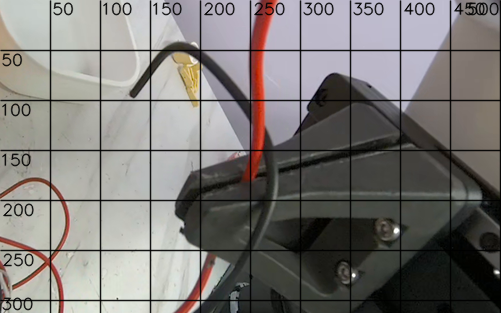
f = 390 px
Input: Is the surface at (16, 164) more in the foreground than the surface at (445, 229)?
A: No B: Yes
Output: A
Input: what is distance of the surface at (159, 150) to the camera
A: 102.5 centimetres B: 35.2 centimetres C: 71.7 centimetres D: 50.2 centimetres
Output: D
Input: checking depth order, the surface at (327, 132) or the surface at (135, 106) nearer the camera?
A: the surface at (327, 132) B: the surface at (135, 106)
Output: A
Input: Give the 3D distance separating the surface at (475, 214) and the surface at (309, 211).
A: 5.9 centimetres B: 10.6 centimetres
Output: A
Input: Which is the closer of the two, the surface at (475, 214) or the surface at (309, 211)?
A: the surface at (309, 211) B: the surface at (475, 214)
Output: A
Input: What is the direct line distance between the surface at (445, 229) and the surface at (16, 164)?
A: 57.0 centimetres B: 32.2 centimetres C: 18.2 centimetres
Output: B
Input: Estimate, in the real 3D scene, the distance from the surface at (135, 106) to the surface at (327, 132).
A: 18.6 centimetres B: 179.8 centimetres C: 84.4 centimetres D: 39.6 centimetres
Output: D
